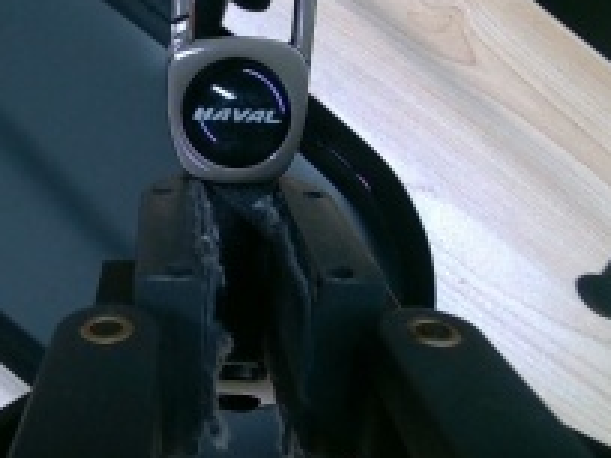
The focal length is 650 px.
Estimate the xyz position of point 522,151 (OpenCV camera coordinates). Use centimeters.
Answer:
(9.6, -3.6, 32.0)

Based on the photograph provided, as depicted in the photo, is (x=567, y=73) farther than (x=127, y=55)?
Yes

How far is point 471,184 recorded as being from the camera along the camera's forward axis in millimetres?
311

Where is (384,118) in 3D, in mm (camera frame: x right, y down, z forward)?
(34, -50, 304)

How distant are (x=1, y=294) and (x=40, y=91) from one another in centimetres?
8.8

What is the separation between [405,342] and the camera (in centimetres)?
7.5

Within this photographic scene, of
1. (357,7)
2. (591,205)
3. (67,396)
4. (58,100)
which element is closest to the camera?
(67,396)

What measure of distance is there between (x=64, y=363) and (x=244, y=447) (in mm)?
220

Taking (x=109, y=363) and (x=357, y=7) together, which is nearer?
(x=109, y=363)

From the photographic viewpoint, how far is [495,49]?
321mm

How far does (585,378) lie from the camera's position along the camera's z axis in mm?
316

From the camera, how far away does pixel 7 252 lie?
0.253 m

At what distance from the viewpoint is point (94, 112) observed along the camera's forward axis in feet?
0.875

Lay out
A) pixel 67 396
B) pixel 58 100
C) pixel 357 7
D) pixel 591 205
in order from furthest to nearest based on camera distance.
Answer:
pixel 591 205 → pixel 357 7 → pixel 58 100 → pixel 67 396

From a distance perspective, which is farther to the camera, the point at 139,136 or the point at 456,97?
the point at 456,97

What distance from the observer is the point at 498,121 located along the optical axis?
31.8 cm

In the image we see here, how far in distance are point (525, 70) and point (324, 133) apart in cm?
10.5

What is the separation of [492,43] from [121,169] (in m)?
0.182

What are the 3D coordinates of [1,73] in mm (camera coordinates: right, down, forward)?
(-129, -67, 257)

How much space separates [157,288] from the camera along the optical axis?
3.00 inches

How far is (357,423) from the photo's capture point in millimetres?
83

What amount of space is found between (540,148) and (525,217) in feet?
0.109

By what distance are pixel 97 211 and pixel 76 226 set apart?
0.011 meters
